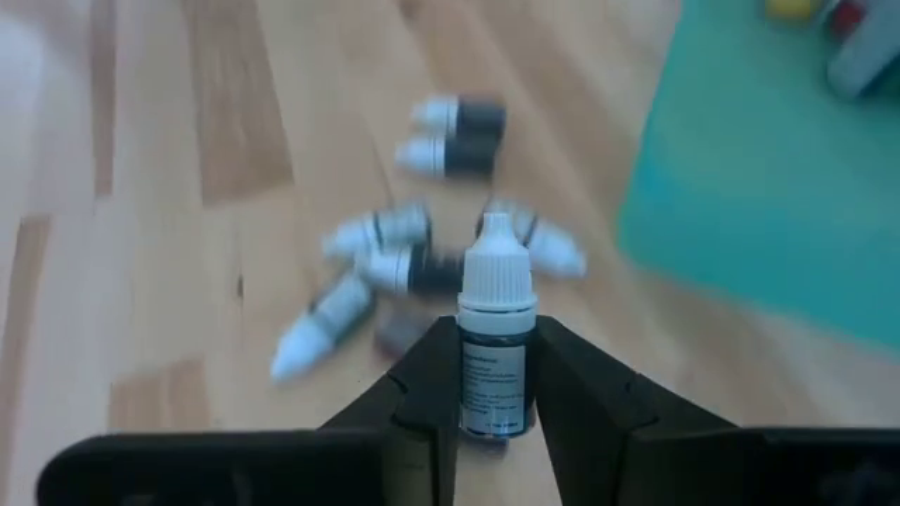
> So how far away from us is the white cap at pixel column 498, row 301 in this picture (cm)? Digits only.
9.4
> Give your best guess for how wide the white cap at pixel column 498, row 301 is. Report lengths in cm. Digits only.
1.4
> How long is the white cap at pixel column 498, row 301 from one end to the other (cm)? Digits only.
2.7
